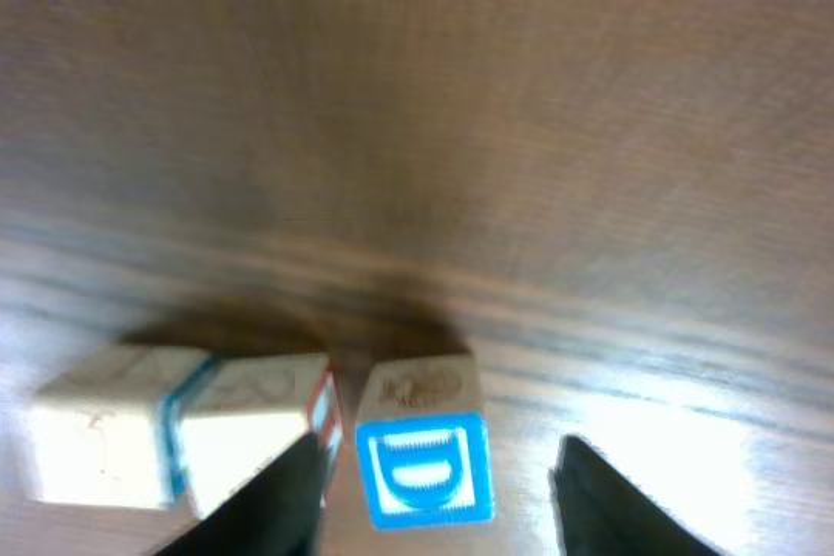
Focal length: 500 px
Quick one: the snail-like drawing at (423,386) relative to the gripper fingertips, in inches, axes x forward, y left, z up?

(1.1, 0.1, 0.3)

